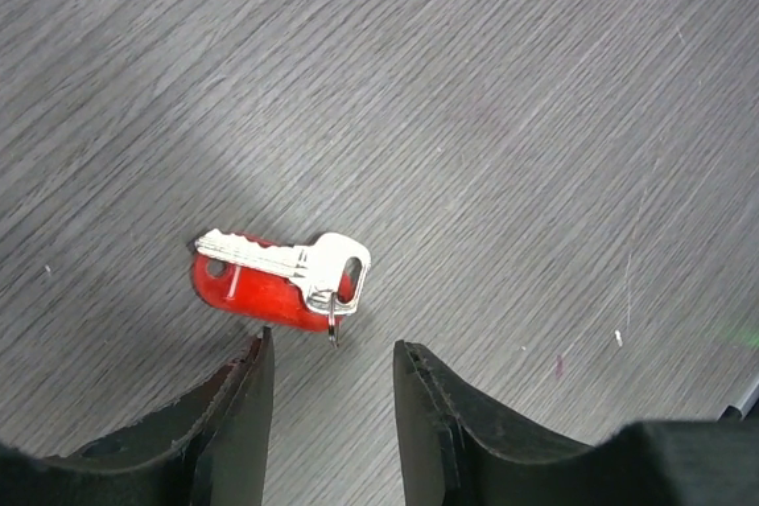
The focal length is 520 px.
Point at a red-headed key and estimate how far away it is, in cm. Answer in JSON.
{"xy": [304, 287], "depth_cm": 15.5}
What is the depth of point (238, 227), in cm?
14.7
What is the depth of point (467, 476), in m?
0.068
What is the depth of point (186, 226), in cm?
14.1
